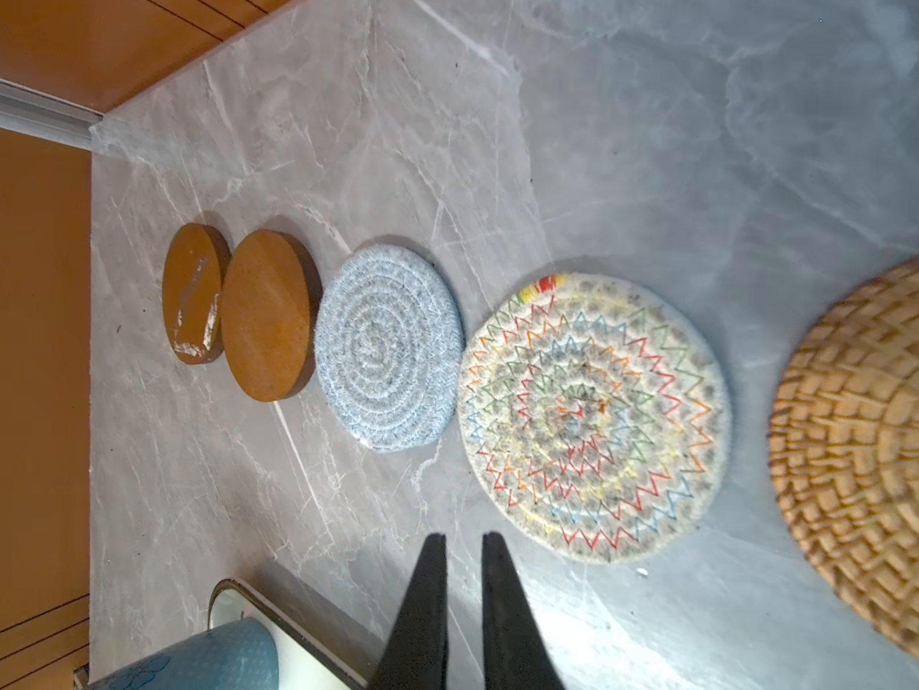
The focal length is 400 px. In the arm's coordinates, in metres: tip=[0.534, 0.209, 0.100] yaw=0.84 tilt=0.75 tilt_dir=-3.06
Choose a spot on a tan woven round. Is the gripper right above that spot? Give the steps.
Tan woven round: at (909, 425)
Where the gripper would land: (571, 467)
Gap right in the image ≈ 0.093 m
Gap up in the image ≈ 0.025 m
Image right, in the arm's axes = (cos(yaw), sin(yaw)) = (cos(0.84), sin(0.84)) = (0.667, 0.745)
Image up, in the arm's axes = (-sin(yaw), cos(yaw)) = (-0.745, 0.667)
Move = gap right · image right + gap up · image up = 0.093 · (0.667, 0.745) + 0.025 · (-0.745, 0.667) = (0.043, 0.086) m
Target = tip + move = (0.534, 0.209) + (0.043, 0.086) = (0.577, 0.295) m
Distance to move = √(0.043² + 0.086²) = 0.096 m
Lined up (within 0.02 m)? 0.096 ≥ 0.02, so no
